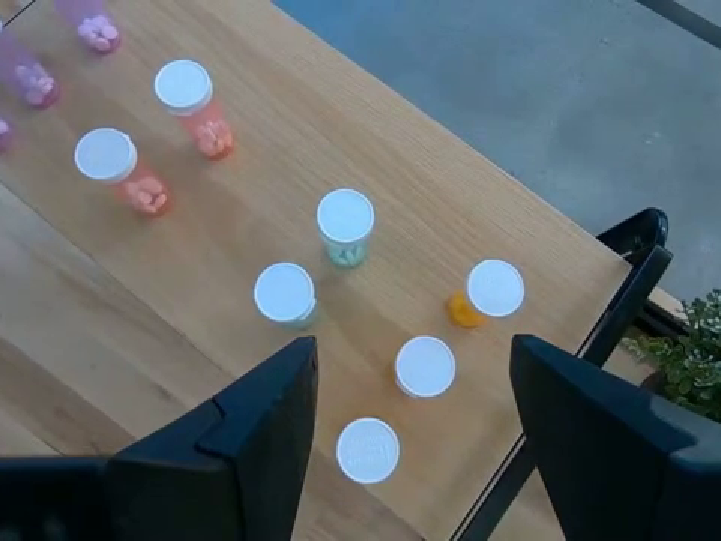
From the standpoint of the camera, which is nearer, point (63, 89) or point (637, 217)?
point (63, 89)

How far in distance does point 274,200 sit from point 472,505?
0.20 m

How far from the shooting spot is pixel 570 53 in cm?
147.0

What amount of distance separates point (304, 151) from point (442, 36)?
1350 millimetres

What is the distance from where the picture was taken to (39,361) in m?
0.41

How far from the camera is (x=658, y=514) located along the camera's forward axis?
0.06 meters

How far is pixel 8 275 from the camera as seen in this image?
0.42 metres

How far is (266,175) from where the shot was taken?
293 mm

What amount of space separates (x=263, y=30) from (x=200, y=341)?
19.8 cm

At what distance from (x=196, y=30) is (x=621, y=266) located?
0.984 ft

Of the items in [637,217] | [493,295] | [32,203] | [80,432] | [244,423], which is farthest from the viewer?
[637,217]

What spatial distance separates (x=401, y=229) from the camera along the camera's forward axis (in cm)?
28.8

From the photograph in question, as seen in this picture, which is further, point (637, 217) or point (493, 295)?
point (637, 217)

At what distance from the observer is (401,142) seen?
299mm

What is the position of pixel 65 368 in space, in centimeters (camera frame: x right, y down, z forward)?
(-24.2, 8.1, 40.5)

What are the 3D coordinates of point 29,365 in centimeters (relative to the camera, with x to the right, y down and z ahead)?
(-27.2, 7.8, 40.5)

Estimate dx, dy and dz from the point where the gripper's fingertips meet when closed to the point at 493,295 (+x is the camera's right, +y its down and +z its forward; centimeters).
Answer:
(4.6, -0.8, 10.9)

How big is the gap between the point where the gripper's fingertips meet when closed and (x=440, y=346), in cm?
11.0

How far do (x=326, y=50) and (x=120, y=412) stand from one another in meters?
0.32

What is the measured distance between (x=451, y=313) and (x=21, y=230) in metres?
0.38

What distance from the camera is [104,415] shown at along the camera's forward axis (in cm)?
39.8

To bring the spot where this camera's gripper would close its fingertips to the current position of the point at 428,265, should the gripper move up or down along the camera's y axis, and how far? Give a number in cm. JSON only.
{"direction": "up", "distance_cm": 2.2}

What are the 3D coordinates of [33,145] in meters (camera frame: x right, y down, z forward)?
(-0.194, -0.075, 0.293)

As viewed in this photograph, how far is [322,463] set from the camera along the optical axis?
396mm

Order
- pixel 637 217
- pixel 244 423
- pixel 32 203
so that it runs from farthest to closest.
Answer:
pixel 637 217, pixel 32 203, pixel 244 423

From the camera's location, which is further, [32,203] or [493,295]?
[32,203]

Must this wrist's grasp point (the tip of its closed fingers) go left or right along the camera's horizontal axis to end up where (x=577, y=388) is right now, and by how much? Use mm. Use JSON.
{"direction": "right", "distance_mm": 21}
